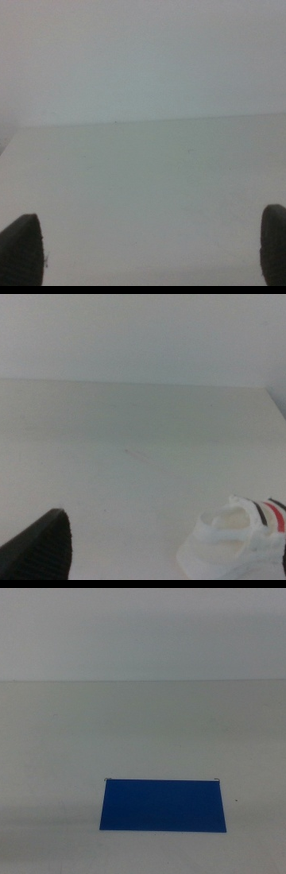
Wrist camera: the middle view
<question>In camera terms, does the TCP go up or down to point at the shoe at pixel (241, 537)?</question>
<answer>down</answer>
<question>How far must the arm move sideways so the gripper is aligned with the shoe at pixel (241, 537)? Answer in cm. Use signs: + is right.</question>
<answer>+5.8</answer>
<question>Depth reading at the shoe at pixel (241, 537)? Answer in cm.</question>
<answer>28.7</answer>
